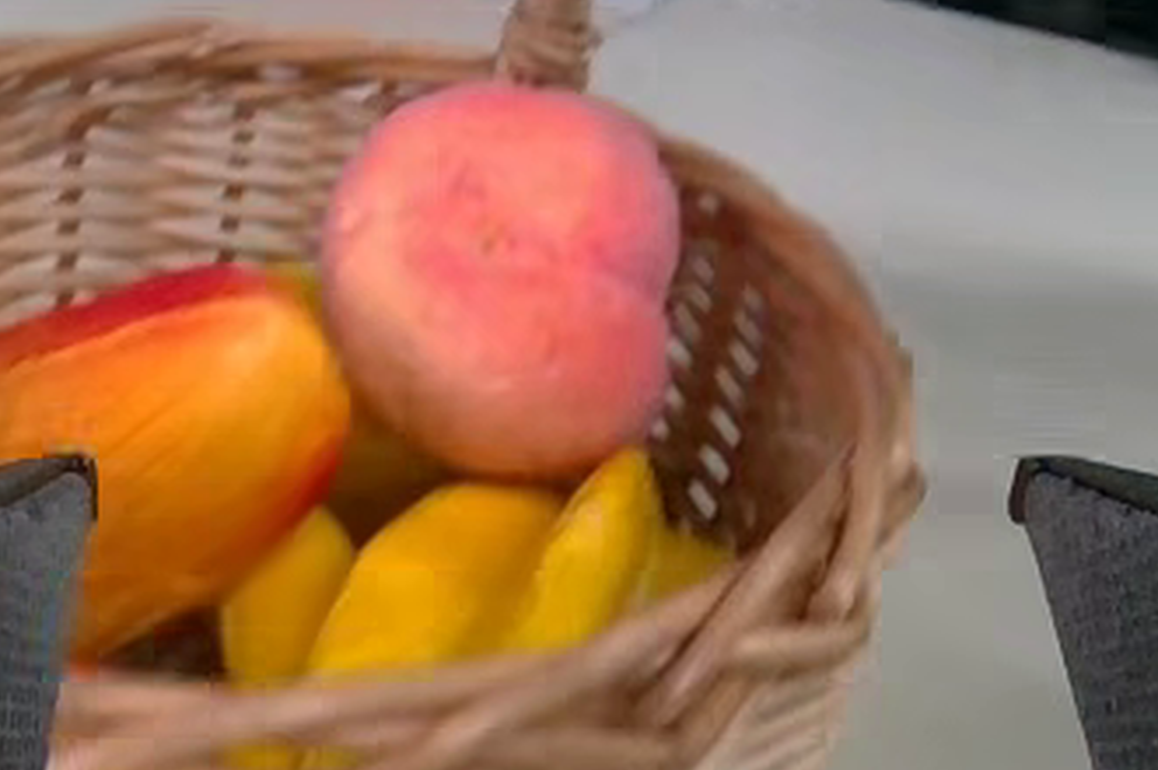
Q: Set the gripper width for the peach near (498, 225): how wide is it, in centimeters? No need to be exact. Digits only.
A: 6
